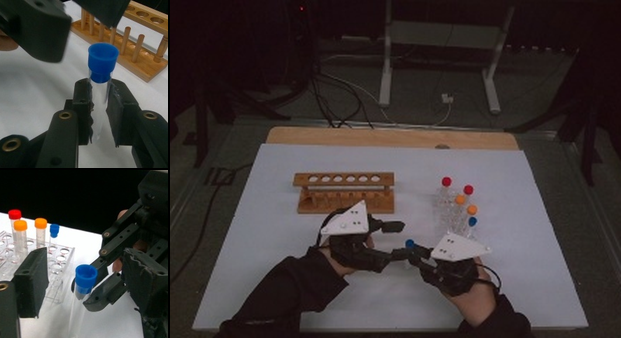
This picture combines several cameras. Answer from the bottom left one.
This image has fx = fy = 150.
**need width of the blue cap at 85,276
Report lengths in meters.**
Maybe 0.014 meters.

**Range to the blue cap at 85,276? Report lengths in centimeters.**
11.8 centimeters, roughly.

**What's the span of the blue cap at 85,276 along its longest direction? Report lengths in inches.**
I make the blue cap at 85,276 about 0.9 inches.

